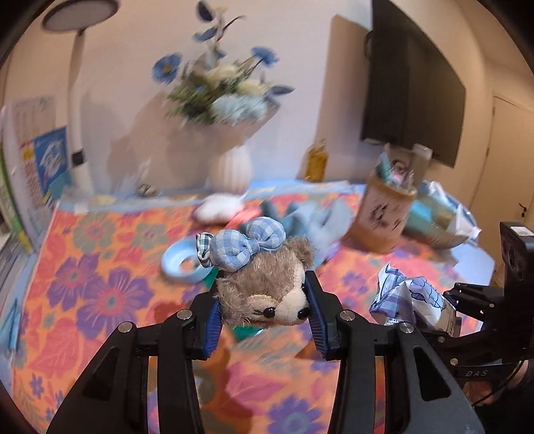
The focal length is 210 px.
(1) Tell me the coordinates of the small plush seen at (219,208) in the camera's frame of reference, where the axes are x forward, y left, z up, in centimeters.
Solution: (32.6, 7.3, 2.3)
(2) What is the position of the gingham bow expressed in the camera frame? Axes: x forward, y left, z up. Answer in centimeters.
Solution: (9.8, 1.7, -1.3)
